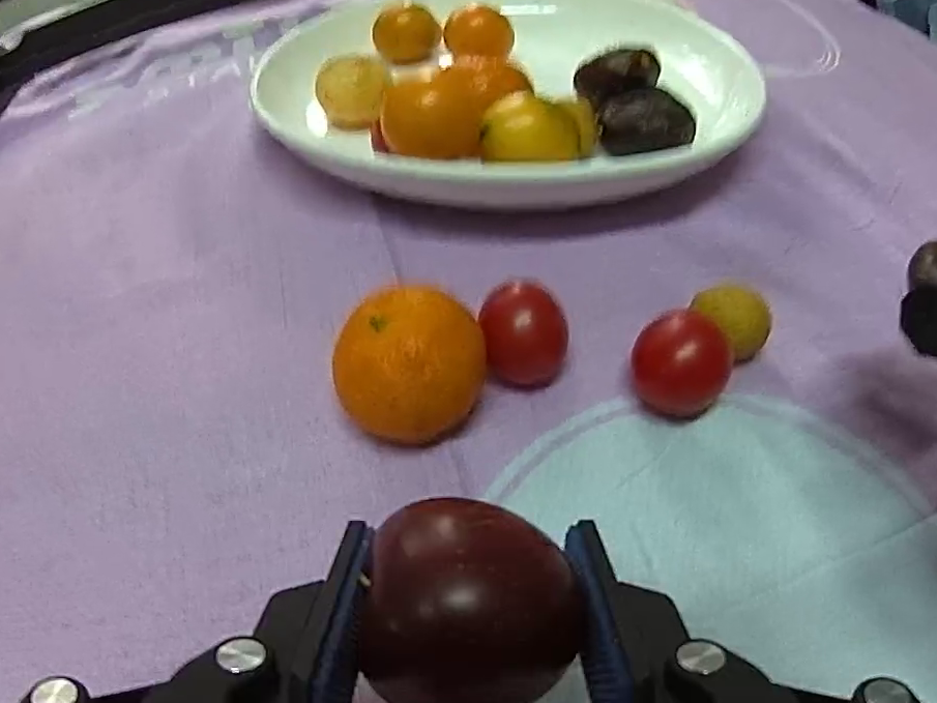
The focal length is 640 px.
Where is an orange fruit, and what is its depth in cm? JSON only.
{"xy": [407, 364], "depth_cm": 16.1}
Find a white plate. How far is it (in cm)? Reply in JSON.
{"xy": [562, 23], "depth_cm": 35.4}
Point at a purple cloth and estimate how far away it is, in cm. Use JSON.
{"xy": [45, 430], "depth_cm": 18.6}
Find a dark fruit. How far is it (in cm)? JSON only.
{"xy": [470, 625], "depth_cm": 8.7}
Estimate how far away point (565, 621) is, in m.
0.094
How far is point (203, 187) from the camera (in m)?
0.268
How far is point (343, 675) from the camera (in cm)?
8.4
